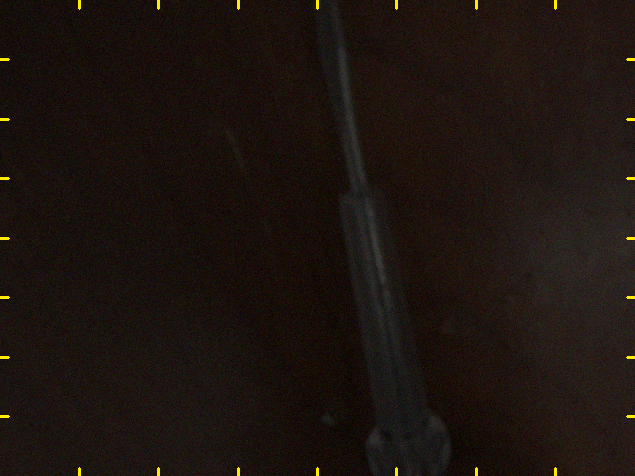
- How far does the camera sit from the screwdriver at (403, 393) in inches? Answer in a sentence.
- The camera sees the screwdriver at (403, 393) at a depth of 3.5 inches.
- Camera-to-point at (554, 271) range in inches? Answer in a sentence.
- The z-distance from the camera to the point at (554, 271) is 3.3 inches.
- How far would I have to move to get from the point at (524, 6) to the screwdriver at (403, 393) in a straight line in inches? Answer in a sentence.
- The 3D distance between the point at (524, 6) and the screwdriver at (403, 393) comes to 2.2 inches.
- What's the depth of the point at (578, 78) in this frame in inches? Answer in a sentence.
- Along the camera's viewing axis, the point at (578, 78) is 3.0 inches out.
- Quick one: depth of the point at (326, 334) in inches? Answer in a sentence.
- The point at (326, 334) is at a depth of 3.6 inches.
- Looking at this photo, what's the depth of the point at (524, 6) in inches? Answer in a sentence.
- The point at (524, 6) lies at roughly 3.0 inches from the camera.
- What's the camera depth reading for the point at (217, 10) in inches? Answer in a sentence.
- The picture puts the point at (217, 10) at a depth of 3.3 inches.
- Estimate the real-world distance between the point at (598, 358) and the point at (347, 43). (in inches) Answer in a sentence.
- The distance of the point at (598, 358) from the point at (347, 43) is about 2.4 inches.
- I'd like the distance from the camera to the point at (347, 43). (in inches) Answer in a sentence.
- From the viewpoint of this photo, the point at (347, 43) is 3.2 inches away.
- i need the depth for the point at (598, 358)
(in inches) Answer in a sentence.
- From where the picture was taken, the point at (598, 358) is about 3.4 inches away.
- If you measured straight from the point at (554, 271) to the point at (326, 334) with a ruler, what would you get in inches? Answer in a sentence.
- The distance separating the point at (554, 271) and the point at (326, 334) is roughly 1.5 inches.
